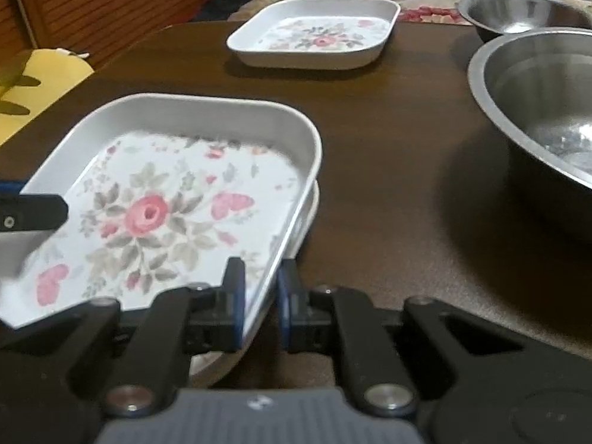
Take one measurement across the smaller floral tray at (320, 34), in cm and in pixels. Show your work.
True span ≈ 15.3 cm
Opposite edges: (232, 33), (390, 33)
Span in the image = 390 − 232 = 158 px
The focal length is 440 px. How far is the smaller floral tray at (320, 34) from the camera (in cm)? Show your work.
Distance = focal length × true span / span in the image = 440 × 15.3 / 158 = 42.6 cm
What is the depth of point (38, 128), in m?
0.379
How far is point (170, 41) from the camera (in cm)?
50.0
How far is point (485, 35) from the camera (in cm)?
30.0
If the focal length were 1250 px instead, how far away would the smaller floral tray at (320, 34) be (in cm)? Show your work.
Distance = focal length × true span / span in the image = 1250 × 15.3 / 158 = 121.0 cm
